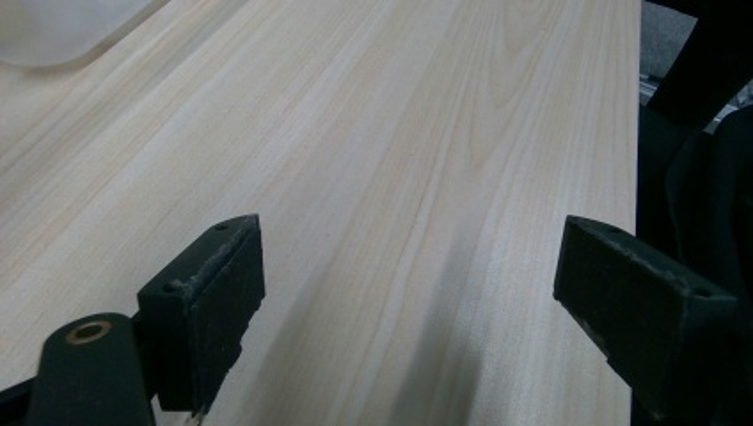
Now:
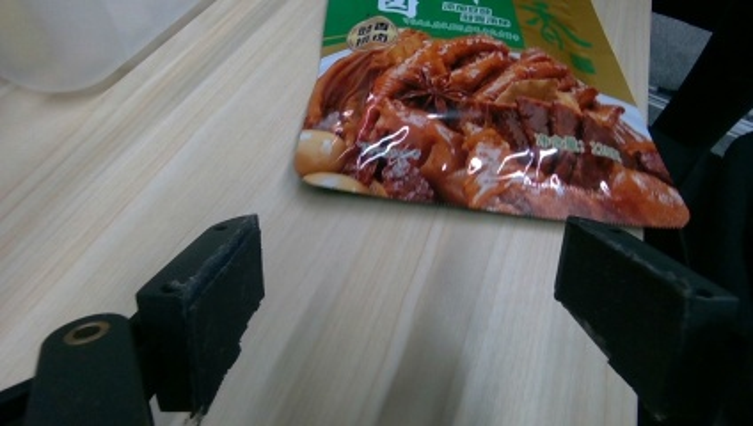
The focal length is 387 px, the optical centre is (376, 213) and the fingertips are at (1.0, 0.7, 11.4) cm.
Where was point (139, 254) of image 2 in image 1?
[124, 228]
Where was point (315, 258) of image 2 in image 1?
[304, 230]
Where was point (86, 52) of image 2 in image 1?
[66, 25]
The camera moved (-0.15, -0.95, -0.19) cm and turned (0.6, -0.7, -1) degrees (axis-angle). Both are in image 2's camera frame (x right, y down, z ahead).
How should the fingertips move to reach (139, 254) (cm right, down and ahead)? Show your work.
In image 1: (124, 228)
Lens distortion: small
With the camera's turn undone = (124, 228) rotated by (-0.6, 0.7, 1) degrees = (130, 228)
Shift in y = 228 - 254 = -26 px
Pixels from centre = 228 - 213 = 15 px
Depth = (focal length * move down - pixels from centre * move ahead) / shift = (387 * (-0.95) - 15 * (-0.19)) / (-26) = (-367.65 - (-2.85)) / (-26) = -364.8 / (-26) = 14.0 cm
Right of the camera = (x - centre x) * depth / focal length = (139 - 376) * 14.0 / 387 = -8.6 cm
Down from the camera = (y - centre y) * depth / focal length = (254 - 213) * 14.0 / 387 = 1.5 cm
From the fingertips = (right, down, depth) - fingertips = (-8.6, 1.5, 14.0) - (1.0, 0.7, 11.4) = (-9.6, 0.8, 2.6) cm
Between the fingers? no
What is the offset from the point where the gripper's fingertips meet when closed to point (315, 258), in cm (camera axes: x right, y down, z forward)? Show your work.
In image 1: (304, 230)
Lens distortion: small
With the camera's turn undone = (304, 230) rotated by (-0.6, 0.7, 1) degrees = (309, 233)
Shift in y = 233 - 258 = -25 px
Pixels from centre = 233 - 213 = 20 px
Depth = (focal length * move down - pixels from centre * move ahead) / shift = (387 * (-0.95) - 20 * (-0.19)) / (-25) = (-367.65 - (-3.8)) / (-25) = -363.85 / (-25) = 14.6 cm
Right of the camera = (x - centre x) * depth / focal length = (315 - 376) * 14.6 / 387 = -2.3 cm
Down from the camera = (y - centre y) * depth / focal length = (258 - 213) * 14.6 / 387 = 1.7 cm
From the fingertips = (right, down, depth) - fingertips = (-2.3, 1.7, 14.6) - (1.0, 0.7, 11.4) = (-3.3, 1.0, 3.2) cm
Between the fingers? no
